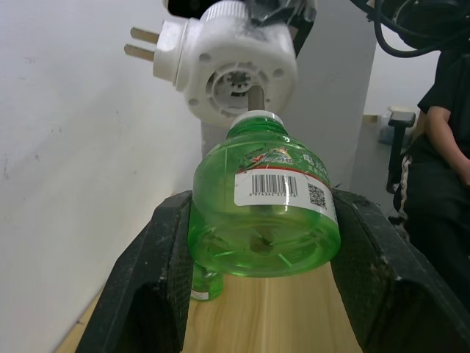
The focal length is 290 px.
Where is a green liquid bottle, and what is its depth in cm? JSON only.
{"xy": [263, 220], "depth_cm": 6.6}
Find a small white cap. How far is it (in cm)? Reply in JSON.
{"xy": [250, 114], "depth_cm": 10.7}
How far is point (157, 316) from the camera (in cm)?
6.0
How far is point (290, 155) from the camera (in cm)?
7.7
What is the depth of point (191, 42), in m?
0.12
